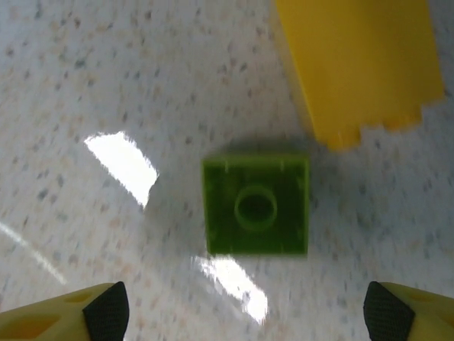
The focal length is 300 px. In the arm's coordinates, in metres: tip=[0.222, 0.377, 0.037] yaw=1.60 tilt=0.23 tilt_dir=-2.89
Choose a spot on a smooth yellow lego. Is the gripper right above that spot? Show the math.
Smooth yellow lego: at (359, 69)
Where the gripper would land: (249, 257)
Gap right in the image ≈ 0.028 m
Gap up in the image ≈ 0.065 m
Image right, in the arm's axes = (cos(yaw), sin(yaw)) = (cos(1.60), sin(1.60)) = (-0.029, 1.000)
Image up, in the arm's axes = (-sin(yaw), cos(yaw)) = (-1.000, -0.029)
Move = gap right * image right + gap up * image up = 0.028 * (-0.029, 1.000) + 0.065 * (-1.000, -0.029) = (-0.066, 0.026) m
Target = tip + move = (0.222, 0.377) + (-0.066, 0.026) = (0.156, 0.403) m
Length of the move = sqrt((-0.066)^2 + 0.026^2) = 0.071 m
Lined up (within 0.02 m)? 0.071 >= 0.02, so no
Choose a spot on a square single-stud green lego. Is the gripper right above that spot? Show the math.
Square single-stud green lego: at (255, 206)
Where the gripper would land: (249, 257)
Gap right in the image ≈ 0.003 m
Gap up in the image ≈ 0.027 m
Image right, in the arm's axes = (cos(yaw), sin(yaw)) = (cos(1.60), sin(1.60)) = (-0.029, 1.000)
Image up, in the arm's axes = (-sin(yaw), cos(yaw)) = (-1.000, -0.029)
Move = gap right * image right + gap up * image up = 0.003 * (-0.029, 1.000) + 0.027 * (-1.000, -0.029) = (-0.027, 0.002) m
Target = tip + move = (0.222, 0.377) + (-0.027, 0.002) = (0.195, 0.379) m
Length of the move = sqrt((-0.027)^2 + 0.002^2) = 0.027 m
Lined up (within 0.02 m)? 0.027 >= 0.02, so no
